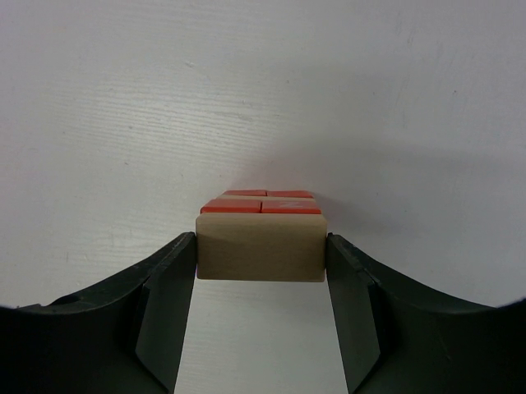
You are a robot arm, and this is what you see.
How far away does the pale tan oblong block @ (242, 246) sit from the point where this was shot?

The pale tan oblong block @ (242, 246) is at a depth of 145 mm.

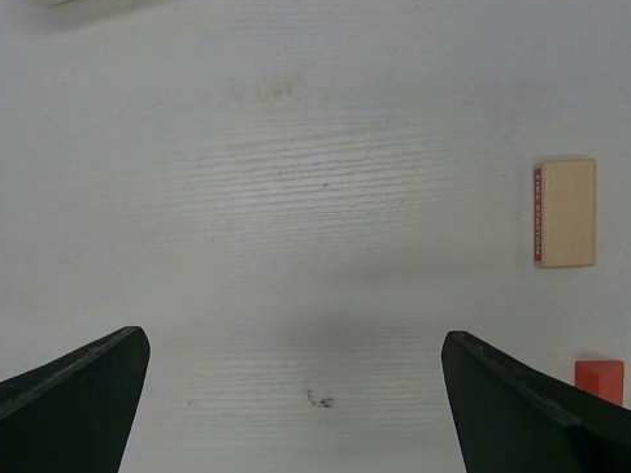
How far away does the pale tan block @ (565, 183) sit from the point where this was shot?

The pale tan block @ (565, 183) is at a depth of 276 mm.

